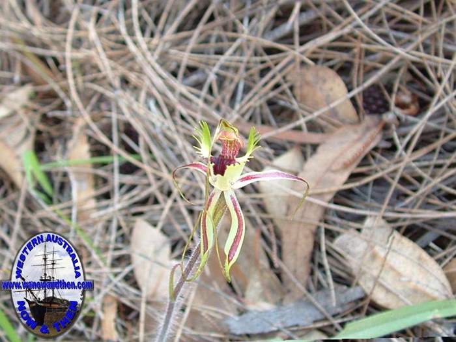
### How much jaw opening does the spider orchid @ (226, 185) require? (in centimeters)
5.7 centimeters

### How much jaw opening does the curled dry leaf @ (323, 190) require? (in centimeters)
2.1 centimeters

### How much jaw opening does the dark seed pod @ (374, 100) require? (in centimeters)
1.3 centimeters

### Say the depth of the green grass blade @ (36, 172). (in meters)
0.440 meters

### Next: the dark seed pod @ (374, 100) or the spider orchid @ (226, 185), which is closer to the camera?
the spider orchid

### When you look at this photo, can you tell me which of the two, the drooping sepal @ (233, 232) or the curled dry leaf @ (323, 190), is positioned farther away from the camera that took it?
the curled dry leaf

